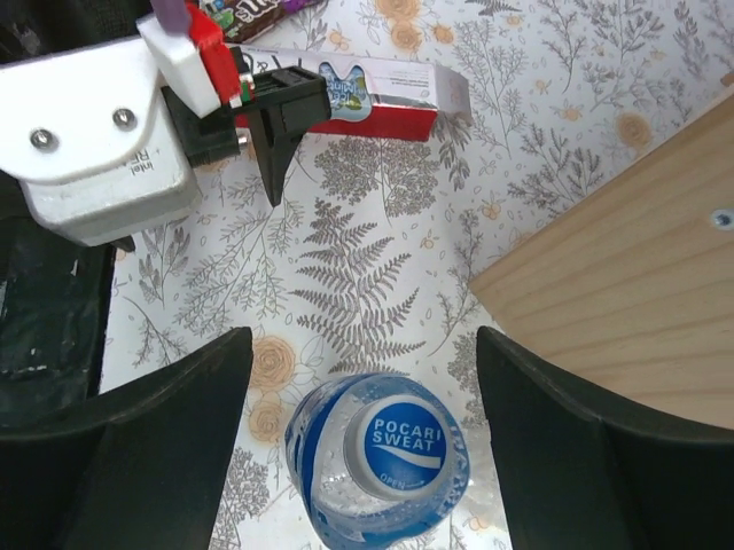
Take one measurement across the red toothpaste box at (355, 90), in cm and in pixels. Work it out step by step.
Real size ≈ 6.0 cm
Opposite edges: (351, 134), (358, 58)
Size in the image = √((358 − 351)² + (134 − 58)²) = 76 px
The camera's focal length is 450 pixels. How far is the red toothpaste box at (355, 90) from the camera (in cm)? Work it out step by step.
Depth = focal length × real size / size in the image = 450 × 6.0 / 76 = 35.5 cm
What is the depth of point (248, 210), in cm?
35.8
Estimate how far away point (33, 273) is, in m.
0.323
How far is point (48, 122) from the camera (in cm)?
11.3
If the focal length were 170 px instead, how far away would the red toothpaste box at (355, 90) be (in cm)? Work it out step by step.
Depth = focal length × real size / size in the image = 170 × 6.0 / 76 = 13.4 cm
